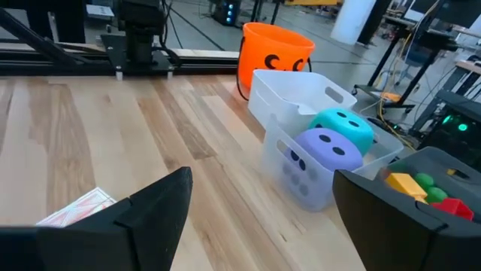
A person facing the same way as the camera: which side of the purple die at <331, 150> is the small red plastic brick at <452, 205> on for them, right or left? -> Right
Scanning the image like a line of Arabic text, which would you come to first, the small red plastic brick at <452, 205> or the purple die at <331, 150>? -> The small red plastic brick
